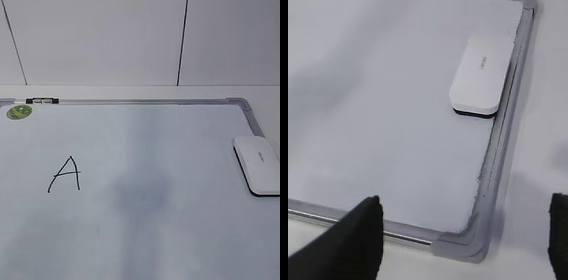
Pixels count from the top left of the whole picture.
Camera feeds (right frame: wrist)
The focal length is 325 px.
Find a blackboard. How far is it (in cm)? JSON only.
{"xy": [387, 160], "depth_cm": 36.9}
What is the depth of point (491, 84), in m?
0.391
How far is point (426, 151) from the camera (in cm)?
37.3
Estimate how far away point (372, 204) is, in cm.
10.8
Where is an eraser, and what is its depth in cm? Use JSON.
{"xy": [481, 74], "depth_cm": 40.1}
